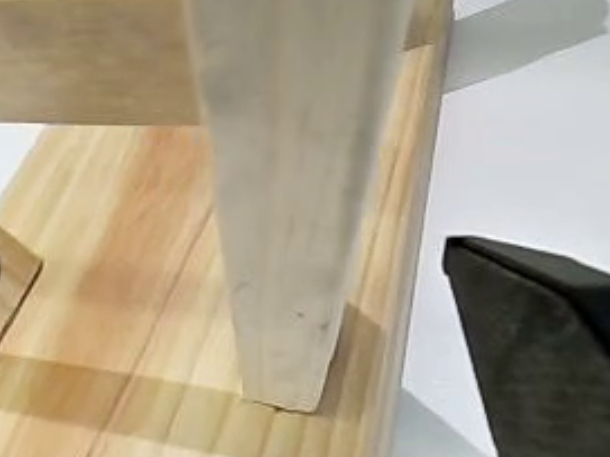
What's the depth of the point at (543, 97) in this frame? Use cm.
26.2 cm
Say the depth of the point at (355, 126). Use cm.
7.4 cm
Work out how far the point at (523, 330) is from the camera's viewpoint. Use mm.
79 mm
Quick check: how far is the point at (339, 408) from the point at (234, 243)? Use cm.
8.6 cm
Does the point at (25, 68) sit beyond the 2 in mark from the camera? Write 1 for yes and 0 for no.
1
